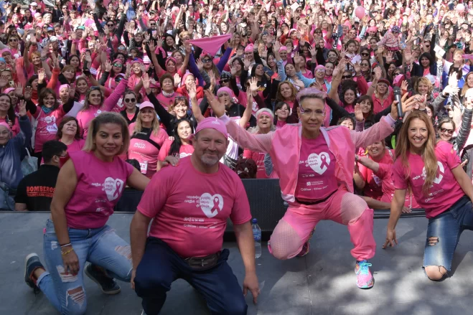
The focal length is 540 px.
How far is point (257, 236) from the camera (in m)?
4.871
